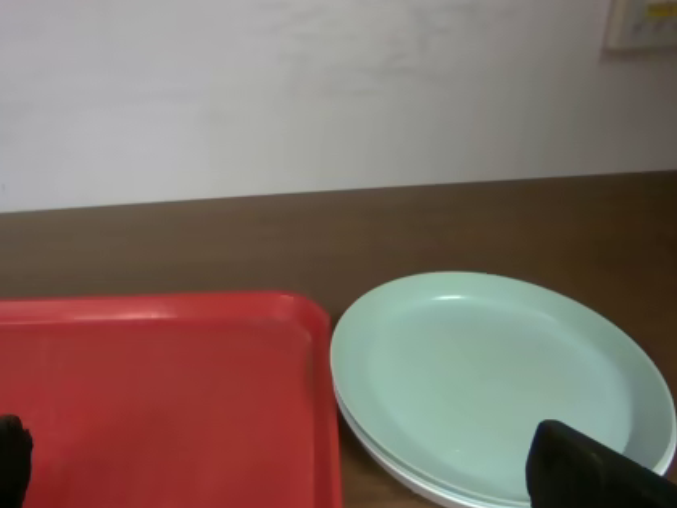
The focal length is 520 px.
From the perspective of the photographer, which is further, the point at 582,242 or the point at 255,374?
the point at 582,242

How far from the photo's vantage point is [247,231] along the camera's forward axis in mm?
546

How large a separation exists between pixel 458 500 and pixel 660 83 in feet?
1.817

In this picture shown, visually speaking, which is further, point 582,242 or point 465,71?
point 465,71

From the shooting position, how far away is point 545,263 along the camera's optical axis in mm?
483

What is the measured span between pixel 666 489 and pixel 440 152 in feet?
1.902

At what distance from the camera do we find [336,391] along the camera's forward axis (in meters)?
0.302

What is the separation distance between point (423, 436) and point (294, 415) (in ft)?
0.256

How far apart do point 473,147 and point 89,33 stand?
0.443 m

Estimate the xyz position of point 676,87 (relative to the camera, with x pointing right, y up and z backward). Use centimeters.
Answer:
(36.9, 18.3, -62.0)

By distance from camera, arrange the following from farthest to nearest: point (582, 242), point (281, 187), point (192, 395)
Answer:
point (281, 187), point (582, 242), point (192, 395)

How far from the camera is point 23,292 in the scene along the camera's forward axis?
0.445 metres

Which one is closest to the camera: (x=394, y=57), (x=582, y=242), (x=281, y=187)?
(x=582, y=242)

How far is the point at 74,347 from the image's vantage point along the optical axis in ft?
1.229

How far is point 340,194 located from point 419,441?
0.377m

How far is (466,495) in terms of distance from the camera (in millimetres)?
261

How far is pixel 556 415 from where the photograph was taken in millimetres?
315

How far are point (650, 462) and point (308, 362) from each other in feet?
0.645

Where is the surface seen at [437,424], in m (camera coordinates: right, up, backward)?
(0.055, -0.097, -0.305)

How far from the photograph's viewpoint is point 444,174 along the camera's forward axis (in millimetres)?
642

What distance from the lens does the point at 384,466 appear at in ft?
0.888

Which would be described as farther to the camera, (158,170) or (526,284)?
(158,170)

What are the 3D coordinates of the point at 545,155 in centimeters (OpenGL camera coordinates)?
(24.0, 11.5, -64.4)
